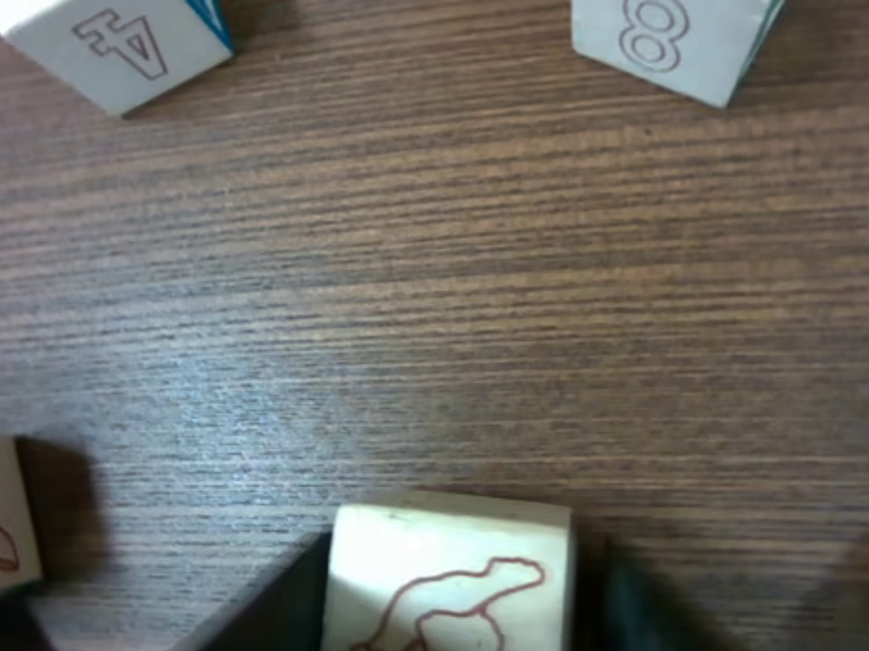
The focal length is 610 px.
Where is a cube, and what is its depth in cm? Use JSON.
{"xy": [447, 597], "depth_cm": 7.5}
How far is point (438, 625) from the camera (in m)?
0.075
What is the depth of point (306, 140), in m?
0.128
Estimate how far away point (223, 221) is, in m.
0.128
